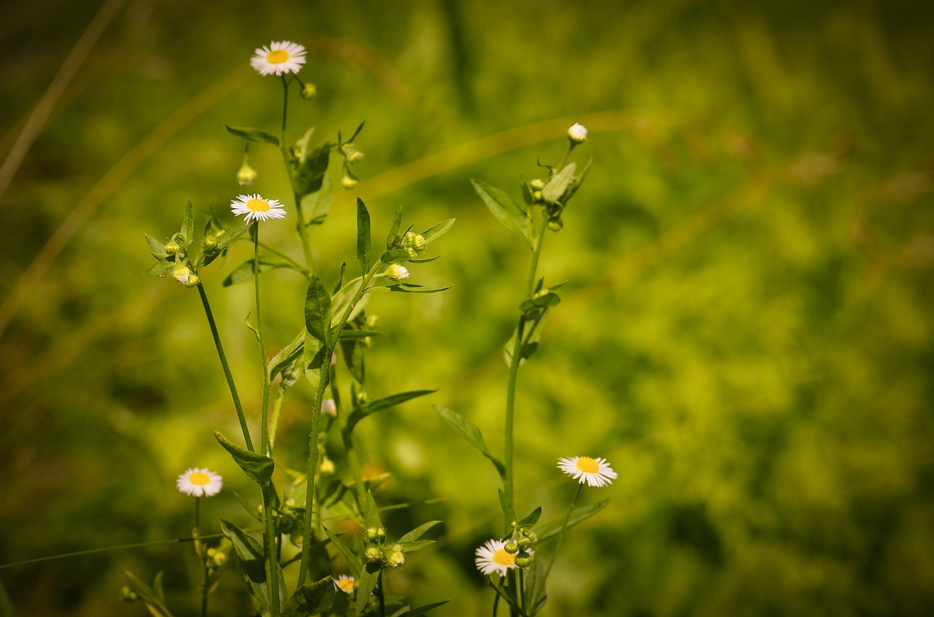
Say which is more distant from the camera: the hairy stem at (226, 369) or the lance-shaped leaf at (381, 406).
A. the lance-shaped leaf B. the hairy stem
A
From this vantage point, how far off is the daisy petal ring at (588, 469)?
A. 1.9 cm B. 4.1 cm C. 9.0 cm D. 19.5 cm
D
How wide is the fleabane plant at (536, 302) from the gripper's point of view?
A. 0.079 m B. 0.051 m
B
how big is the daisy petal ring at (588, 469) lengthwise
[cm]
1.7 cm
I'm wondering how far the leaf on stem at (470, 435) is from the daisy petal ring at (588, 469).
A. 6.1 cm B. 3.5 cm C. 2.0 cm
B
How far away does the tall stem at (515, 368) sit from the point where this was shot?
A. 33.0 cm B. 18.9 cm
B
